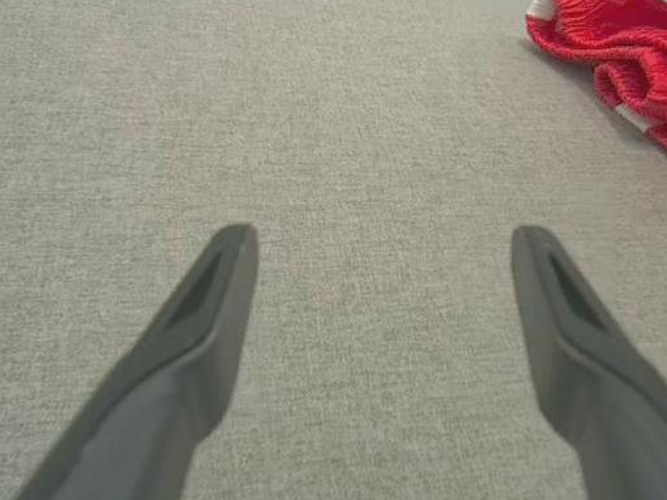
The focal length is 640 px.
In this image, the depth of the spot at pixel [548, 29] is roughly 31.7 cm.
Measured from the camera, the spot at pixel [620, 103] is 28.4 cm away.
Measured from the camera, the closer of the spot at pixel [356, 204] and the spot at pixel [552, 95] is the spot at pixel [356, 204].
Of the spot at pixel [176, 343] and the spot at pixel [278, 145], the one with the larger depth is the spot at pixel [278, 145].
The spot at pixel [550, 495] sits 16.2 cm from the camera.
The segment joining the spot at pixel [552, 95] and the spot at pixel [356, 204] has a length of 13.4 cm.
